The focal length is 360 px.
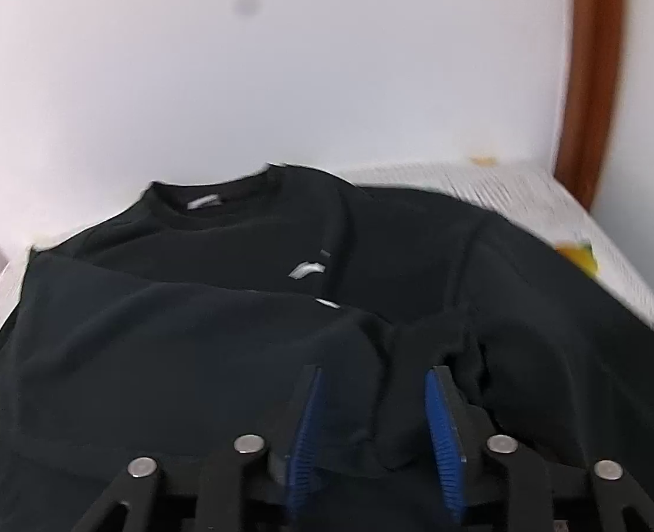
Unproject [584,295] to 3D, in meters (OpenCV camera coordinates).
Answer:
(0.170, 0.019, 0.195)

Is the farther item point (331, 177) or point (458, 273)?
point (331, 177)

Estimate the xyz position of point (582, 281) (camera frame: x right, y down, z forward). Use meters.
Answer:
(0.173, 0.010, 0.201)

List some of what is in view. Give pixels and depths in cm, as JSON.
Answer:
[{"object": "sweatshirt", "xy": [163, 354], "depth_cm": 22.5}]

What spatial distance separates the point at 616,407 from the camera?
15.0 cm

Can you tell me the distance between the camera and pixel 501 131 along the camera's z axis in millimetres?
412

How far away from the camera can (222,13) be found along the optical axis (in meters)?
0.313

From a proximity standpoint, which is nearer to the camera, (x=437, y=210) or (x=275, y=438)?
(x=275, y=438)

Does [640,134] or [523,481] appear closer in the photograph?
[523,481]

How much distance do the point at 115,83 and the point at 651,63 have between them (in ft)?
2.024

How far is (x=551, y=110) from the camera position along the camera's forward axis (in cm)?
38.1

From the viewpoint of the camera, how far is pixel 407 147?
0.432 m

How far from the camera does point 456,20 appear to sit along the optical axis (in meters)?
0.322

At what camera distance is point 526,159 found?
0.433 m

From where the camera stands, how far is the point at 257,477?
0.225 ft

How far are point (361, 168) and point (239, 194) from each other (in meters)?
0.156

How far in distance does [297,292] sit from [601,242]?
282 mm

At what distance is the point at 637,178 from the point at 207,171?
52.9cm
